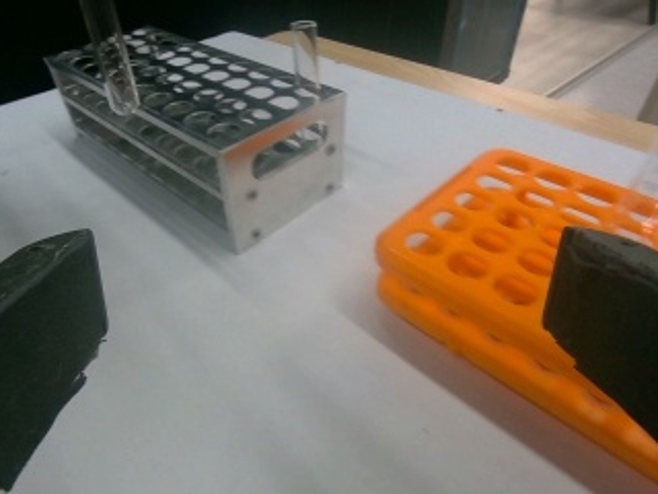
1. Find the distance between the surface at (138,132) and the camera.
300 millimeters
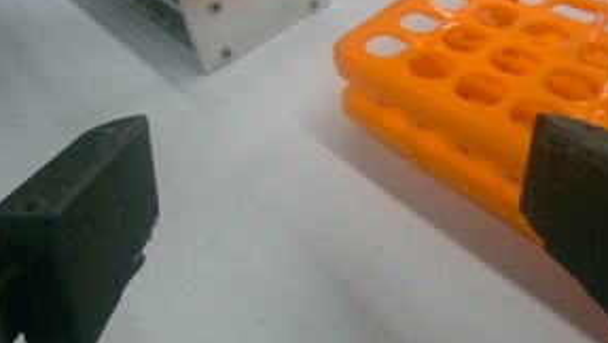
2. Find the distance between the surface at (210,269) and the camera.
185 millimeters
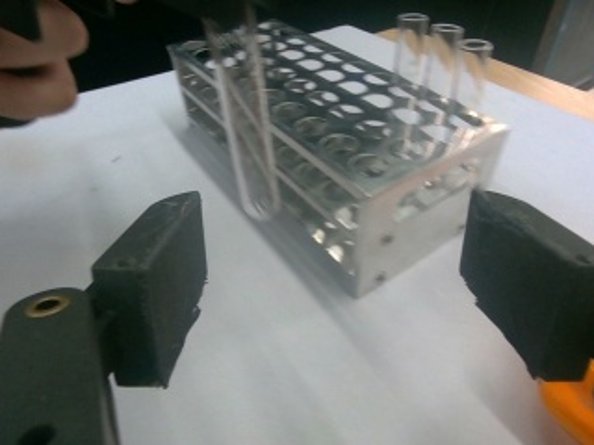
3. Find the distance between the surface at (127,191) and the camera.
304 millimeters
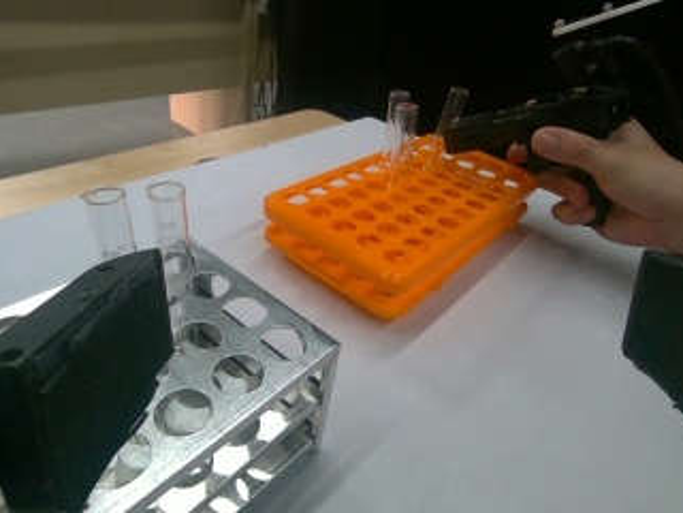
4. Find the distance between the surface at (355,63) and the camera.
1410 millimeters
